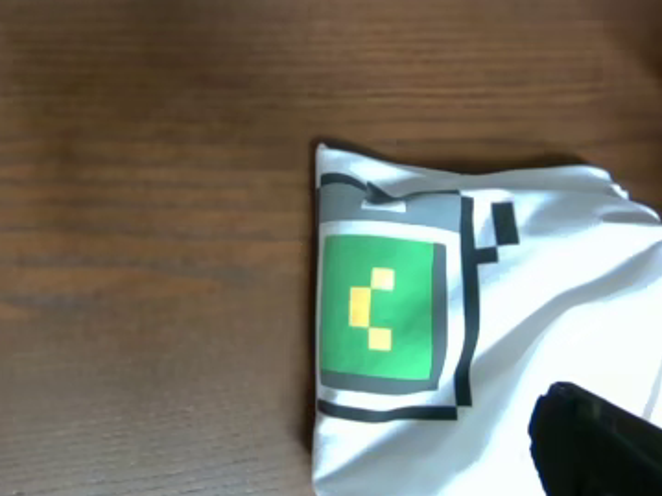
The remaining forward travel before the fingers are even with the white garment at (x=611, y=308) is 139 mm.
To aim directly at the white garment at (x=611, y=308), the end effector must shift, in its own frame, down.
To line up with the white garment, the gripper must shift right.
